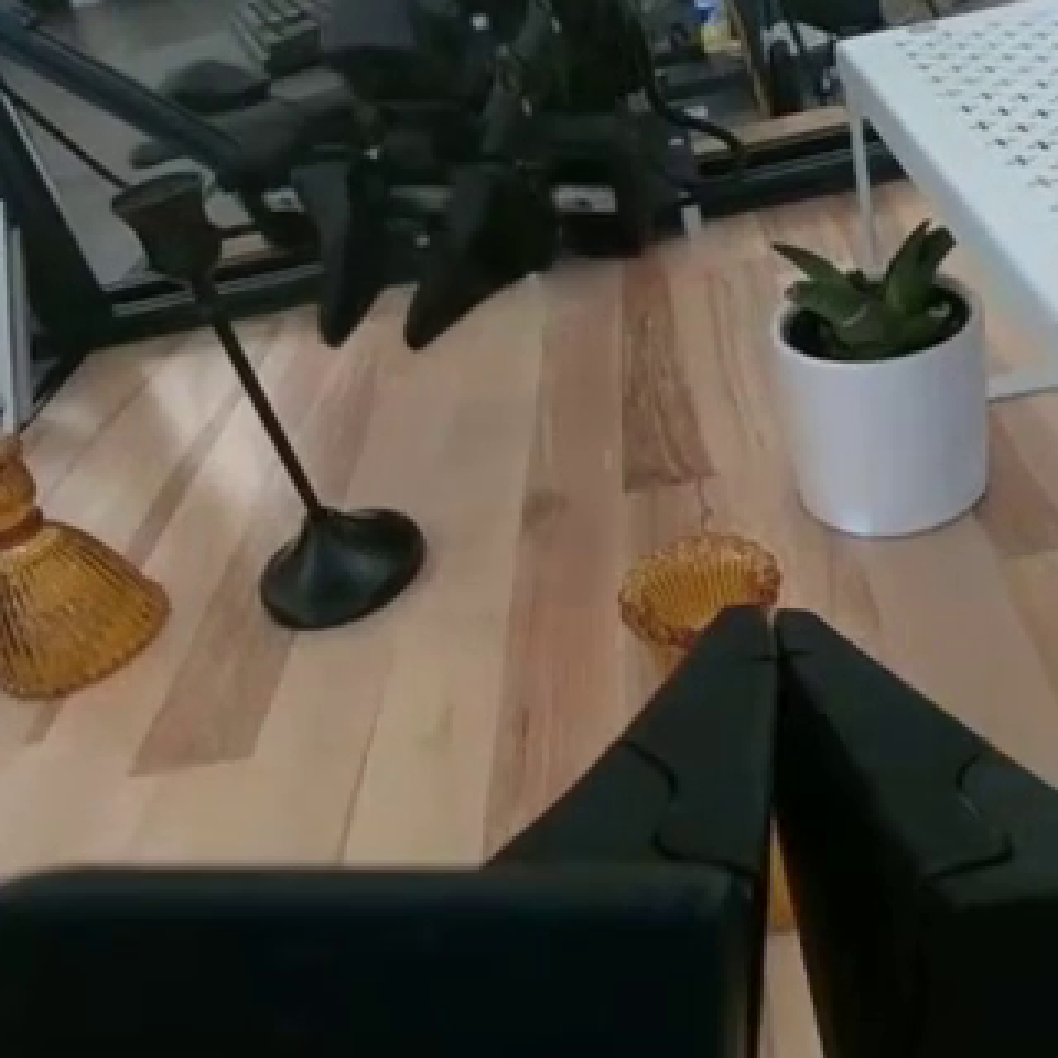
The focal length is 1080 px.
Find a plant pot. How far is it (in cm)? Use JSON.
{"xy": [884, 414], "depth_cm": 36.2}
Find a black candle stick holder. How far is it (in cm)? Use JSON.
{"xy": [348, 563], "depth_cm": 42.1}
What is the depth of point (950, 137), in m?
0.28
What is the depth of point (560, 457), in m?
0.48
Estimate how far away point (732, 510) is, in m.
0.43
